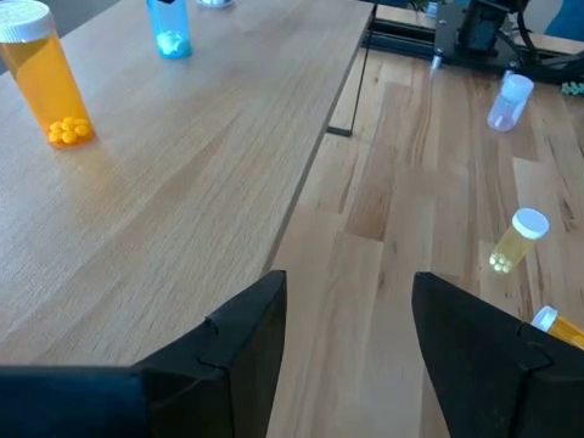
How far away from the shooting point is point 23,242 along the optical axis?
170 millimetres

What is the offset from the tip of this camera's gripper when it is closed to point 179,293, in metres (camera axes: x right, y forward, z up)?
(-0.062, 0.049, -0.009)

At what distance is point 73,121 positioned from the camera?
202 millimetres

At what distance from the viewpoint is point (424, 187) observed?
1.345ft

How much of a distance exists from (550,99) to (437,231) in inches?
13.38

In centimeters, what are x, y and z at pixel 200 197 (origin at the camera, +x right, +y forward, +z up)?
(-4.3, 19.0, 1.0)

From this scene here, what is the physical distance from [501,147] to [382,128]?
14.6 cm

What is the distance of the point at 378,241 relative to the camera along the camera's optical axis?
0.361 meters

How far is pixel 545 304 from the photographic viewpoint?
1.052ft

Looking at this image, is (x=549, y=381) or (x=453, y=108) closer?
(x=549, y=381)

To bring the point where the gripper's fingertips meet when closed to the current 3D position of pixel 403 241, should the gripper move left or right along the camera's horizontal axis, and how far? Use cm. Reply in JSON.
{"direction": "right", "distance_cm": 8.6}

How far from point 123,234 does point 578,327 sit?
0.327 m

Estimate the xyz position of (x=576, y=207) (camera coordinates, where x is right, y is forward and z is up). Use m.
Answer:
(0.304, 0.397, 0.013)

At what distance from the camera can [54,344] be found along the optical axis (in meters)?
0.143

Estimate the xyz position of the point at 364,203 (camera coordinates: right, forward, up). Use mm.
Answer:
(73, 393, 15)

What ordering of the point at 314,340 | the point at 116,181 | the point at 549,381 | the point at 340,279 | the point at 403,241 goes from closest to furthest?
1. the point at 549,381
2. the point at 116,181
3. the point at 314,340
4. the point at 340,279
5. the point at 403,241

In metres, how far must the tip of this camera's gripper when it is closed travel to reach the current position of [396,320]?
0.221

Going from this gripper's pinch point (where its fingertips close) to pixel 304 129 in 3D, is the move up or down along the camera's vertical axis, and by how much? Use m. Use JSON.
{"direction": "up", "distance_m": 0.071}

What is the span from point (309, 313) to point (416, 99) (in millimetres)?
353

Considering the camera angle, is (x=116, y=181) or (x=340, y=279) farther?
(x=340, y=279)

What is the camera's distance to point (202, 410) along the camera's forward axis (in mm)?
49

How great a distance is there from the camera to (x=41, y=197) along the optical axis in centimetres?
18.7

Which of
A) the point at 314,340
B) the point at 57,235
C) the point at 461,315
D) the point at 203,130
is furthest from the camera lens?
the point at 314,340

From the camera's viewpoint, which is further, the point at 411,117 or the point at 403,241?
the point at 411,117

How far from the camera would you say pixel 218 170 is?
0.664 feet

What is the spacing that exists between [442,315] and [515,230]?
0.878ft

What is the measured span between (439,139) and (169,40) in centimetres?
32.8
